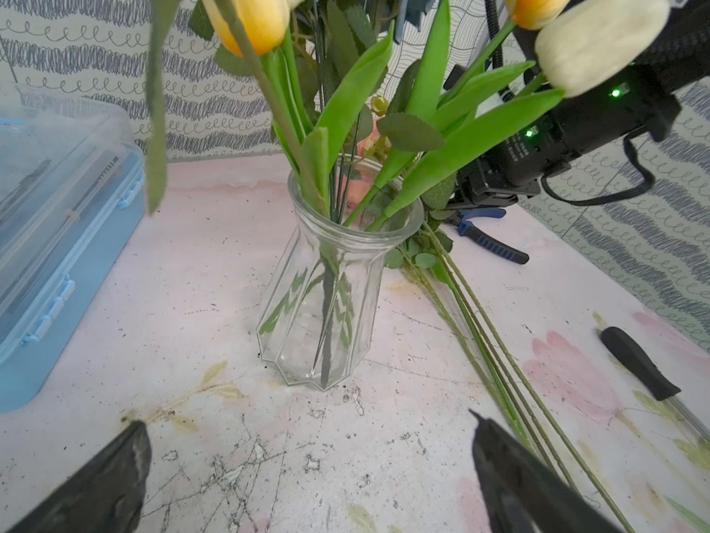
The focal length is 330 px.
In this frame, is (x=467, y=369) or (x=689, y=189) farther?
(x=689, y=189)

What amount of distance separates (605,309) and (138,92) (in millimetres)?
731

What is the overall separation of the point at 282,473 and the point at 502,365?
26.0cm

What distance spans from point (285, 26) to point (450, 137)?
0.377 ft

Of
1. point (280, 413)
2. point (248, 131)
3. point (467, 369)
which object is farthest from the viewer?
point (248, 131)

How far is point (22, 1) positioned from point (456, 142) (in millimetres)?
470

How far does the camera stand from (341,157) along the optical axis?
0.735 ft

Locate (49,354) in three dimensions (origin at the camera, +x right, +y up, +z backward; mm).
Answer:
(-246, -67, -236)

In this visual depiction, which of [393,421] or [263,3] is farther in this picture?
[393,421]

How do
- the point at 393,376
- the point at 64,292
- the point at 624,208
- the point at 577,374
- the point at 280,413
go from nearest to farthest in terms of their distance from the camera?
the point at 64,292, the point at 280,413, the point at 393,376, the point at 577,374, the point at 624,208

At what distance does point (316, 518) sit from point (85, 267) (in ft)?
0.895

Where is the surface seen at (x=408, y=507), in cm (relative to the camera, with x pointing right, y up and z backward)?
(4.0, -17.9, -27.6)

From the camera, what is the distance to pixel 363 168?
0.828 ft

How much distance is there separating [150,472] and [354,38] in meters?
0.311

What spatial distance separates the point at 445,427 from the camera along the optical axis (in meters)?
0.332

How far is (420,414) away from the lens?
332mm

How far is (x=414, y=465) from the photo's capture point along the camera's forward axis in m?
0.299

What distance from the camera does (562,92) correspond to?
16.7cm

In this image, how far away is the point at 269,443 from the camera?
10.64 inches

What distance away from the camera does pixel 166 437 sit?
0.247m

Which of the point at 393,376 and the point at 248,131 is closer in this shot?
the point at 393,376

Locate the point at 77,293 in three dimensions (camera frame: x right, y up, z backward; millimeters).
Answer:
(-242, -22, -256)

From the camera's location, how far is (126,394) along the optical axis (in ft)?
0.839
